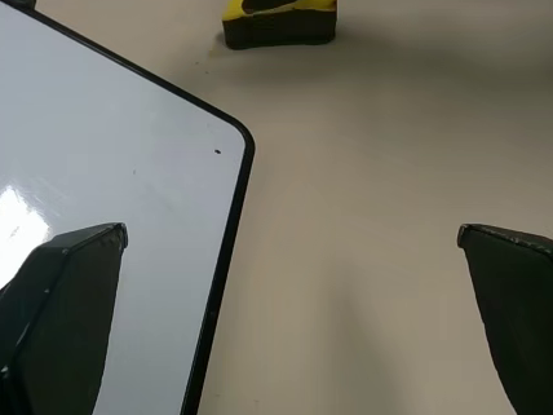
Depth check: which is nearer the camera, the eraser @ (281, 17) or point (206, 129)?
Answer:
Point (206, 129).
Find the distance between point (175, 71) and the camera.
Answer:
0.298m.
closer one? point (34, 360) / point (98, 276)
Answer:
Point (34, 360).
